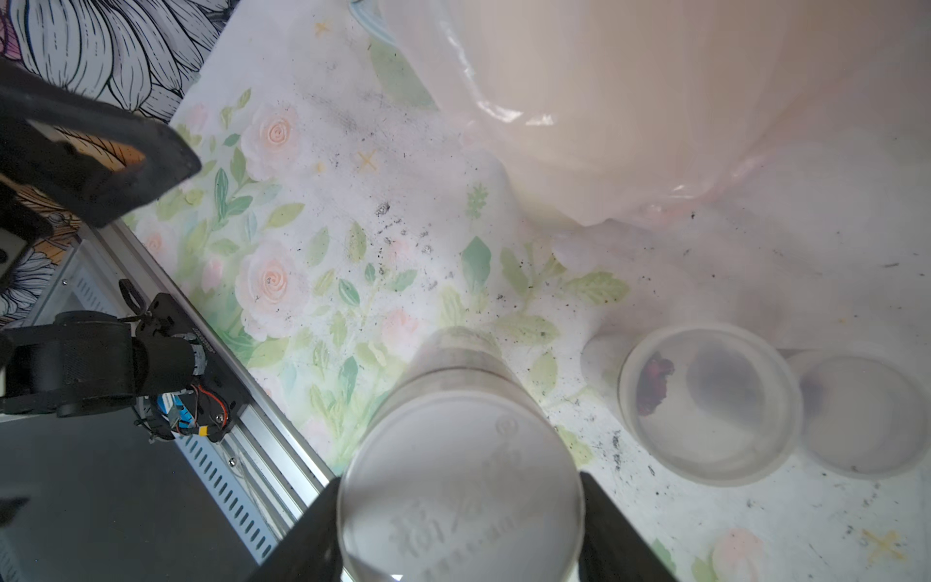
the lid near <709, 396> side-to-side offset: right: 9.1 cm
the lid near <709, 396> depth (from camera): 11.9 cm
